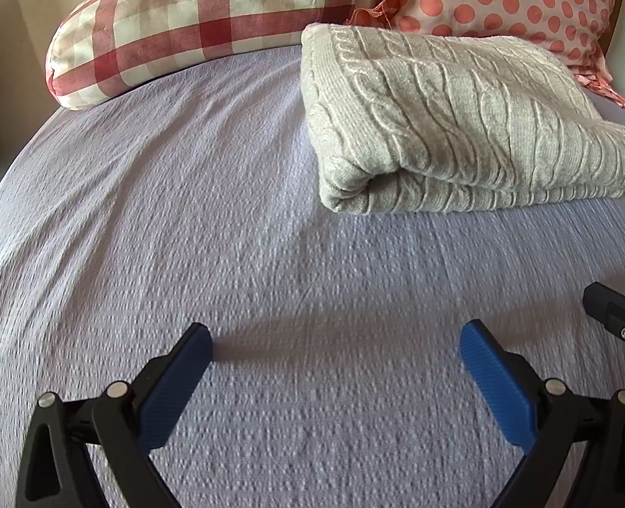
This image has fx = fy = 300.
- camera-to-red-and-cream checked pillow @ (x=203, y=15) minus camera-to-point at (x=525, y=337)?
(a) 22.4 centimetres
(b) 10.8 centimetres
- b
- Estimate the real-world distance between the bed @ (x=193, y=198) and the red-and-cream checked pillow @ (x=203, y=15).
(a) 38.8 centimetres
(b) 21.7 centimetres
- b
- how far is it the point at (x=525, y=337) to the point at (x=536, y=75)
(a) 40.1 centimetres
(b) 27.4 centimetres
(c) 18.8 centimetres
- c
